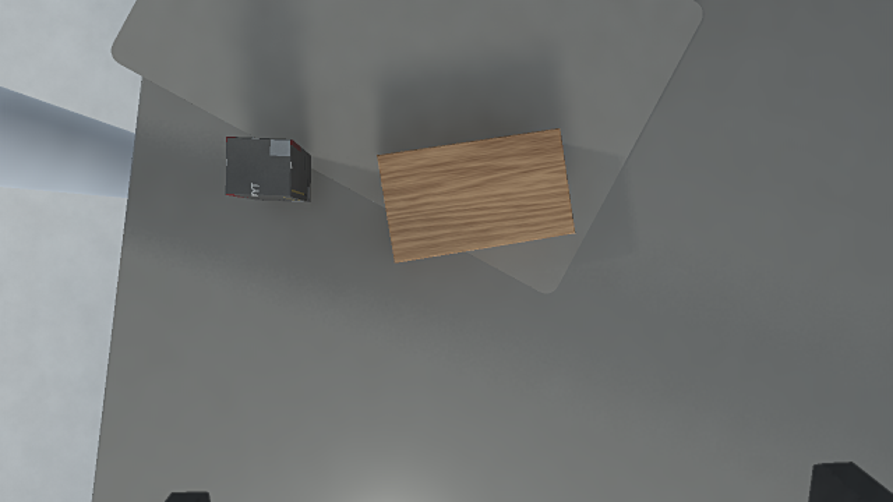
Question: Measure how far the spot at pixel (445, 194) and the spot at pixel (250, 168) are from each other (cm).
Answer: 12.2

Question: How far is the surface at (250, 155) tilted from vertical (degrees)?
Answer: 90

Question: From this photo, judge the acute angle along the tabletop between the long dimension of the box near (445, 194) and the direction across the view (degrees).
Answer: 9

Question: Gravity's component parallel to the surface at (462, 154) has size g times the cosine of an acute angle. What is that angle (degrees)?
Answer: 90

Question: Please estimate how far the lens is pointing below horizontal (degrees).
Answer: 84

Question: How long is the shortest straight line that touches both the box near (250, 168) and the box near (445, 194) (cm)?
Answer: 4.8

